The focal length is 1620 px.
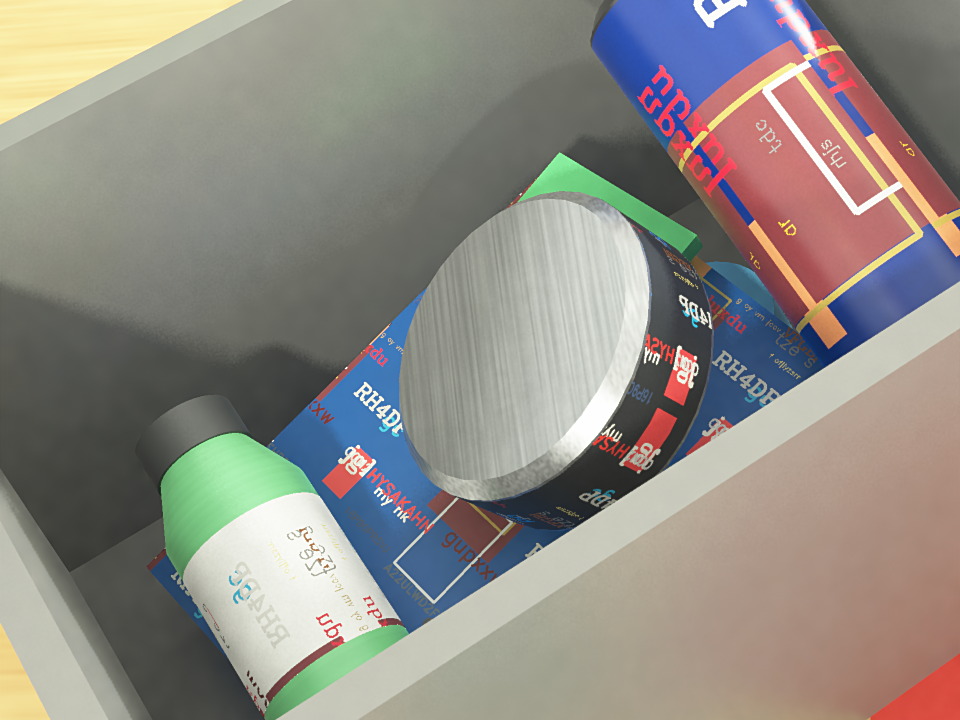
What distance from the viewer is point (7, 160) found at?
0.41m

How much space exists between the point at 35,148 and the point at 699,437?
193 millimetres

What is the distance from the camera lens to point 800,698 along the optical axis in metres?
0.42

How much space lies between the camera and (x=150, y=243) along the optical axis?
1.506ft

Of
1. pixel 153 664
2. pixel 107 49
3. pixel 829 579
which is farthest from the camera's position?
pixel 107 49

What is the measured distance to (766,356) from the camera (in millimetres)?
452

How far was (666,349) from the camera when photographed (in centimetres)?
39.2

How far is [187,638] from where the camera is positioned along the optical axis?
510 mm

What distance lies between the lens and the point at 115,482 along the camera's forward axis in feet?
1.69

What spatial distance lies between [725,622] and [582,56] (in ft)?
0.70

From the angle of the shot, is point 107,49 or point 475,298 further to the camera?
point 107,49

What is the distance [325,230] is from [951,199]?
0.19 meters

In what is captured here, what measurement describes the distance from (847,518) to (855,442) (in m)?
0.03

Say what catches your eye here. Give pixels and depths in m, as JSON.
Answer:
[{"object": "can", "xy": [555, 361], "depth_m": 0.398}]

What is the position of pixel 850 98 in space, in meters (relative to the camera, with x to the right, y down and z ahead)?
(0.094, -0.067, 0.412)

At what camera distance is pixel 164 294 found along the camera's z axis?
47.5cm

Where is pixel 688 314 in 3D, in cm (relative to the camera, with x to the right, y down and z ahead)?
(5.2, -1.1, 40.1)

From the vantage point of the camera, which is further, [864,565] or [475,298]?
[475,298]
